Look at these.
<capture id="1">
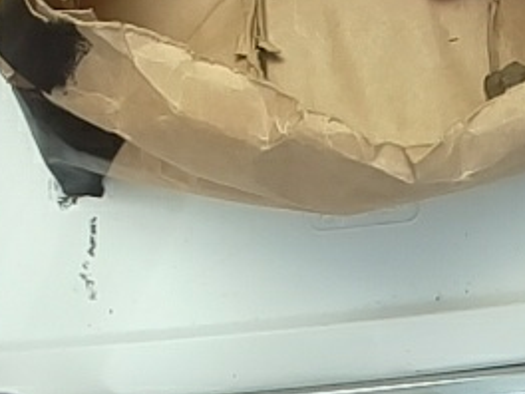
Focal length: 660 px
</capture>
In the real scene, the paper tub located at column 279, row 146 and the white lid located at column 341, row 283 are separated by 13.2cm, point to point.
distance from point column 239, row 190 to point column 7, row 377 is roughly 16.9cm
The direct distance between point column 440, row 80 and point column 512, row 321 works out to 11.0cm.
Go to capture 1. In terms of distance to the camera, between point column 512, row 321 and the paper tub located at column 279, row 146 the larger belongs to point column 512, row 321.
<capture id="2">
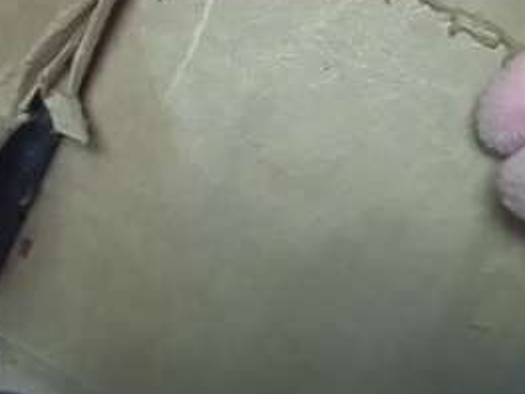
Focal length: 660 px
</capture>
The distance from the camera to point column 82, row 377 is 12.7cm.
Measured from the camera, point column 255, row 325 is 12.2cm away.
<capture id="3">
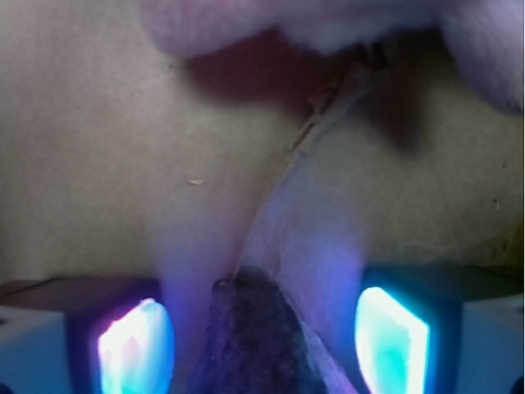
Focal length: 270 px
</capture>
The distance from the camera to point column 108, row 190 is 5.2cm.
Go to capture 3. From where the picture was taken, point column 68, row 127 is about 4.9cm away.
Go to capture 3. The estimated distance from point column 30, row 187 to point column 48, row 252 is 1.4cm.
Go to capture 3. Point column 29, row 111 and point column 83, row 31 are 1.8cm apart.
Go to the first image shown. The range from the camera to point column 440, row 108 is 28.5cm.
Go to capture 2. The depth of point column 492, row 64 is 11.3cm.
